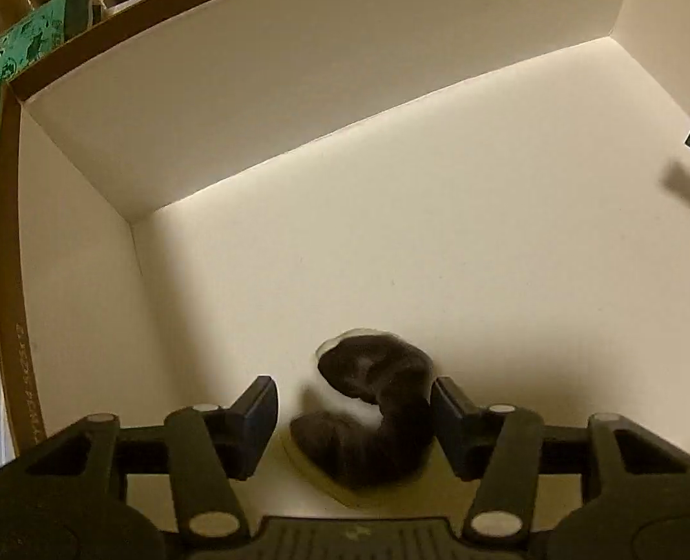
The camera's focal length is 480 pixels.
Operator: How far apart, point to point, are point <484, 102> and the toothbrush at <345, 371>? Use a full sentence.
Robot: I don't see a toothbrush.
